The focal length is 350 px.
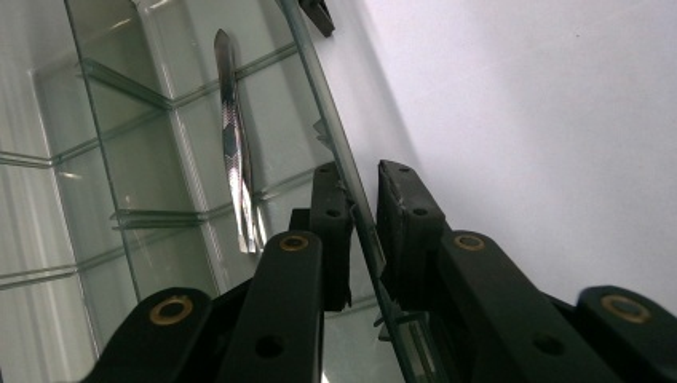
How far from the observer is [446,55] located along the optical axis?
11.8 centimetres

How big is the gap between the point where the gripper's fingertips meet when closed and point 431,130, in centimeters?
3.2

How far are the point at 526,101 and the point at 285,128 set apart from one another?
0.271 ft

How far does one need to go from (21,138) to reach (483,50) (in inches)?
7.40

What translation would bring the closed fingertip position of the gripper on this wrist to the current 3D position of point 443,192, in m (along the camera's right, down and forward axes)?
(0.025, -0.002, 0.004)

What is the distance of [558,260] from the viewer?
4.17 inches

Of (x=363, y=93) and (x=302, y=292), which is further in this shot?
(x=363, y=93)

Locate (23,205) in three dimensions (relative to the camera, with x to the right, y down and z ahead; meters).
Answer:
(-0.126, 0.005, 0.137)

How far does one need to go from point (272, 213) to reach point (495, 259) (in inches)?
3.24

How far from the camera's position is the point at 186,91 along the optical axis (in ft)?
0.459

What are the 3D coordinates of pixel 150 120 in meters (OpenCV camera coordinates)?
(-0.062, -0.023, 0.113)

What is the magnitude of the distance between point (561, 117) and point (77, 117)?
0.628 feet

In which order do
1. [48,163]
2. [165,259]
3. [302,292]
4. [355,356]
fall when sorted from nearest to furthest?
[302,292], [165,259], [355,356], [48,163]

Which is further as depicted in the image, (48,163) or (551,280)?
(48,163)

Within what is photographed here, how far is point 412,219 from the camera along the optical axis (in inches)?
2.84

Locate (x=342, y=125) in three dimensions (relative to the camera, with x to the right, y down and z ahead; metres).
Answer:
(0.001, -0.024, 0.125)

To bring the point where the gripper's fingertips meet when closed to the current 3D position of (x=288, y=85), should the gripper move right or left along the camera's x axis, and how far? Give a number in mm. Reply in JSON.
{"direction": "left", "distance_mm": 29}

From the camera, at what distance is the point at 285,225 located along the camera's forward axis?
12.6cm

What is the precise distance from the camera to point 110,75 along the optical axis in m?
0.100

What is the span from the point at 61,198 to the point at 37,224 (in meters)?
0.014

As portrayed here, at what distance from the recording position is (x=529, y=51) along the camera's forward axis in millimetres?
112

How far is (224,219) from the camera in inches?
5.19

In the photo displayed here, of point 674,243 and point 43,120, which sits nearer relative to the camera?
point 674,243

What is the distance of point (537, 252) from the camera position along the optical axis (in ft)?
0.352

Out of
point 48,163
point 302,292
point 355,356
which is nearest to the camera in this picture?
point 302,292

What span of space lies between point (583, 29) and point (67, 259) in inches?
8.26

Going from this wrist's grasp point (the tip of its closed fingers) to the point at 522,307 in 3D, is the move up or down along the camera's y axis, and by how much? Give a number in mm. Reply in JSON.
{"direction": "down", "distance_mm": 17}
